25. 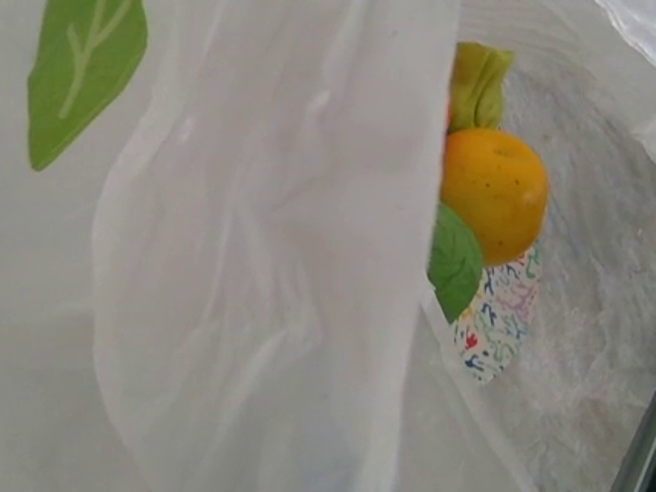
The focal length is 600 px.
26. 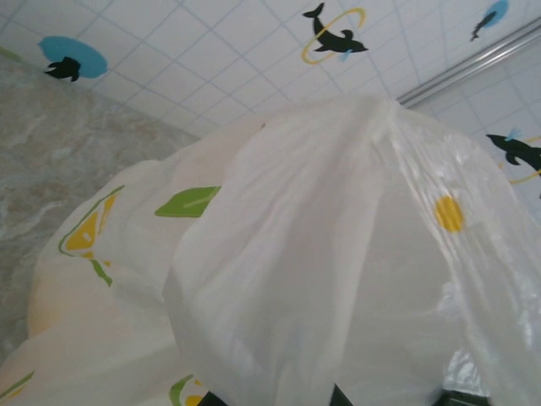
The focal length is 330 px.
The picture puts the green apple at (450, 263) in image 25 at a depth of 0.29 meters.
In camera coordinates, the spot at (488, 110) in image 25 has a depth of 0.36 meters.
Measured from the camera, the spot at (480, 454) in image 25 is 0.37 meters away.
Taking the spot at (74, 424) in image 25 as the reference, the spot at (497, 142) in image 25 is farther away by 0.11 meters.
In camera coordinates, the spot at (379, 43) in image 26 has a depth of 0.64 meters.
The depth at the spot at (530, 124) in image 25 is 0.52 meters.
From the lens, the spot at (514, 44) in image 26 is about 0.76 meters away.
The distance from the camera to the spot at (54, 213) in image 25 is 0.24 meters.
